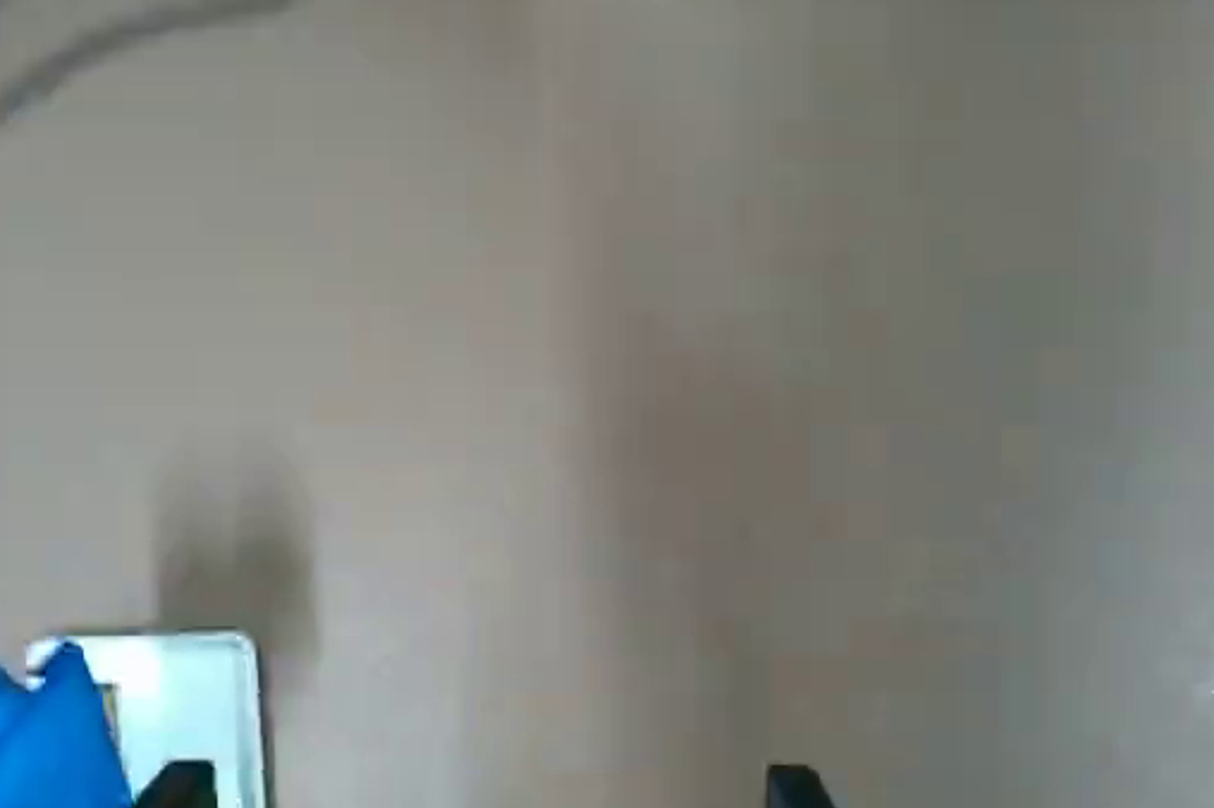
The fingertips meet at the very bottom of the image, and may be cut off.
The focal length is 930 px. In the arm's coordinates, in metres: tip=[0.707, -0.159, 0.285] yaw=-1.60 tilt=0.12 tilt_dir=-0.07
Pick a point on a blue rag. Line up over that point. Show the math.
Blue rag: at (8, 785)
Spot straight below the gripper: (536, 578)
Error right in the image ≈ -0.163 m
Error up in the image ≈ -0.048 m
Image right, in the arm's axes = (cos(yaw), sin(yaw)) = (cos(-1.60), sin(-1.60)) = (-0.029, -1.000)
Image up, in the arm's axes = (-sin(yaw), cos(yaw)) = (1.000, -0.029)
Move = error right · image right + error up · image up = -0.163 · (-0.029, -1.000) + (-0.048) · (1.000, -0.029) = (-0.043, 0.164) m
Target = tip + move = (0.707, -0.159) + (-0.043, 0.164) = (0.664, 0.005) m
Distance to move = √((-0.043)² + 0.164²) = 0.170 m
Lined up already (within 0.02 m)? 0.170 ≥ 0.02, so no
